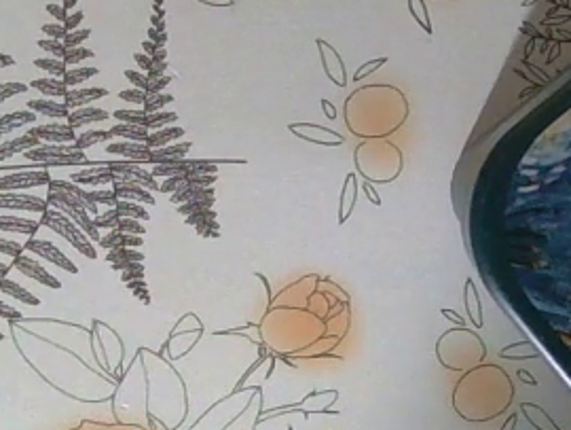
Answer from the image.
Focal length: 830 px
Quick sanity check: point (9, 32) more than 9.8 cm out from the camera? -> Yes.
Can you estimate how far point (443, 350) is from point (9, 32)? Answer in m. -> They're about 0.11 m apart.
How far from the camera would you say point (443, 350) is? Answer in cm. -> It's 17 cm away.
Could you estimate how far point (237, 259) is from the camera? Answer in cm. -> That's 17 cm.
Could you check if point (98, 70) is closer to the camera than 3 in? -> No.
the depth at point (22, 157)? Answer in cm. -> It's 18 cm away.
